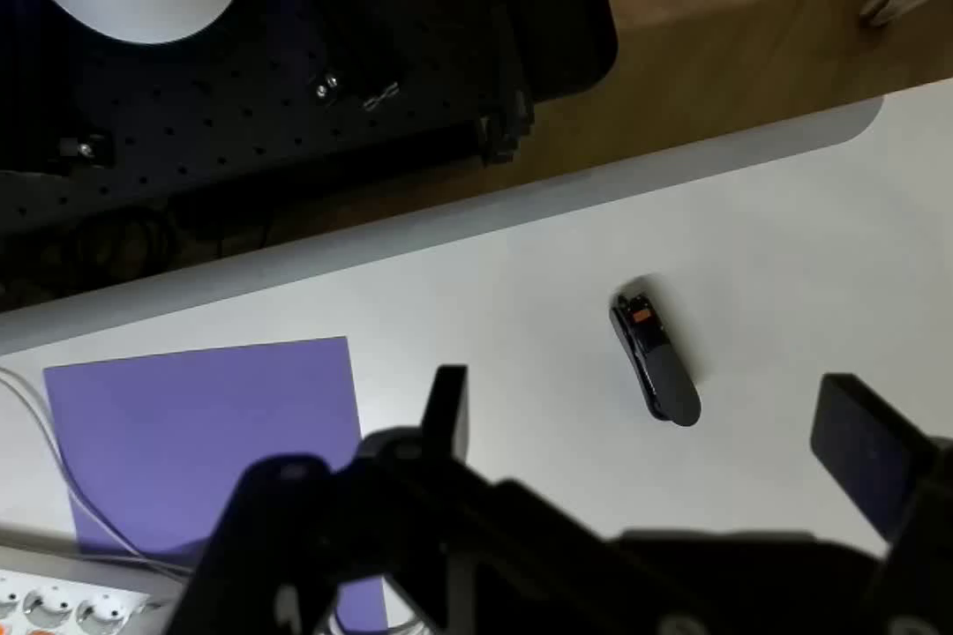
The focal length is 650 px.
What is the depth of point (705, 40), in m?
1.496
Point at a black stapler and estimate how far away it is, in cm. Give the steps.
Location: (662, 366)
Endpoints: (624, 285), (684, 426)
Apparent size = sqrt((684 - 624)**2 + (426 - 285)**2) = 153 px
Physical size ~ 14.3 cm
Distance = focal length * physical size / apparent size = 650 * 14.3 / 153 = 60.8 cm
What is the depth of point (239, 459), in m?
0.594
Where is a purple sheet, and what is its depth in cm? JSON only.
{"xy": [212, 424], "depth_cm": 58.7}
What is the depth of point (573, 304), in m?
0.618
